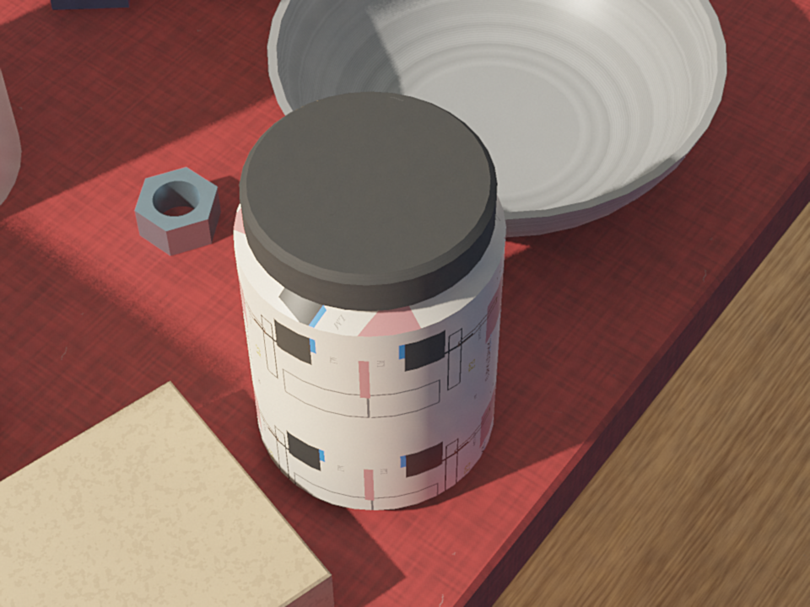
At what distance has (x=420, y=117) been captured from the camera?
1.497 ft

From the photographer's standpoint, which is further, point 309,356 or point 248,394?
point 248,394

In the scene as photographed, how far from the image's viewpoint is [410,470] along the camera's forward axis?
0.491 m

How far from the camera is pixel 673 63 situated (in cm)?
59.7

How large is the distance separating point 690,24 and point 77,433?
0.257 m

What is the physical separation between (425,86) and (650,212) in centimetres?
9.8

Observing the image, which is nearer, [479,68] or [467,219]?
[467,219]

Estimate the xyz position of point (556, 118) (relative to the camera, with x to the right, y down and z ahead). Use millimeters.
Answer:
(55, -68, 608)

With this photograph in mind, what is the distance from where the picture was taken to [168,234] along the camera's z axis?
0.566 m

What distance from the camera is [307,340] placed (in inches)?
17.46

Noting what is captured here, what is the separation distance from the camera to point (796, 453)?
1420mm

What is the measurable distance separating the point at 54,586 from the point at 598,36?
28.9 centimetres

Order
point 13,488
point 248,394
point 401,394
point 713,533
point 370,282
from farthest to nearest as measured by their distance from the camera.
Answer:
point 713,533 → point 248,394 → point 13,488 → point 401,394 → point 370,282

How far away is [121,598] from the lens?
47.2 cm

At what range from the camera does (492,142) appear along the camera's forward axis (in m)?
0.601

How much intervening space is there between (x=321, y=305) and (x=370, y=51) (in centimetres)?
20.5

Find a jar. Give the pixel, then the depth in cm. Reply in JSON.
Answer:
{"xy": [371, 296], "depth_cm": 42.7}

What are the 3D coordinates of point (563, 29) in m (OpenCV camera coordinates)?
(0.060, -0.103, 0.627)
